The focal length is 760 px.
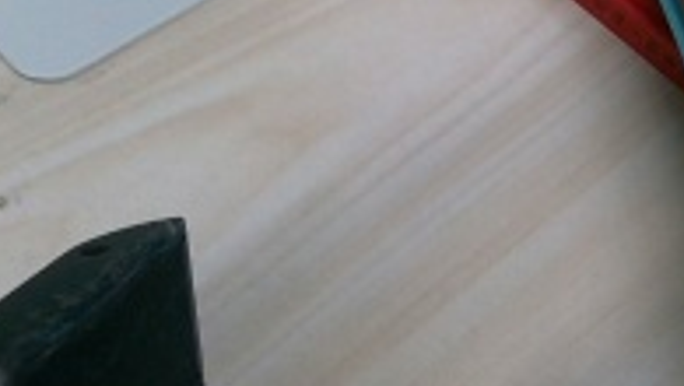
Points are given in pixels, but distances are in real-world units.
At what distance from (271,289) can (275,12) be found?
72mm

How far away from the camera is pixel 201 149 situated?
0.18 meters

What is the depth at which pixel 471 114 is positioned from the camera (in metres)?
0.18

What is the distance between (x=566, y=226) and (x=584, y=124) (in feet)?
0.09

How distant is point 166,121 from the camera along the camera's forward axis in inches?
7.19

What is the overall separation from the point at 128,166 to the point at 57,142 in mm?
16

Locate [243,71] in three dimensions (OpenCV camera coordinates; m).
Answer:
(-0.022, -0.029, 0.188)

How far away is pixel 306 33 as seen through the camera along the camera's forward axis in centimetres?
19.3

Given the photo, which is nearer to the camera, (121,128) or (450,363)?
(450,363)

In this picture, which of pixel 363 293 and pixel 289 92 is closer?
pixel 363 293

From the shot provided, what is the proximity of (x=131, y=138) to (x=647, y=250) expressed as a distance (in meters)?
0.12

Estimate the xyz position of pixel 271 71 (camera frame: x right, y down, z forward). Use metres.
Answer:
(-0.016, -0.029, 0.188)

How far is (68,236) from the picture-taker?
171 mm

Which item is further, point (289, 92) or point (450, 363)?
point (289, 92)

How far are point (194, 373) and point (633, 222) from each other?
0.12 meters

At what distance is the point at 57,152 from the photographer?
17.9 cm

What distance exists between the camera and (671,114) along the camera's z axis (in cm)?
18.2

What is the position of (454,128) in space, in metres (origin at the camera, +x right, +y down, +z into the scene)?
(0.027, -0.016, 0.181)

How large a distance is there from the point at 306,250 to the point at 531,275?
4.9 centimetres

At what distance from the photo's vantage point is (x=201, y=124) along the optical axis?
182 millimetres

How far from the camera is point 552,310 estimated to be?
6.37 inches
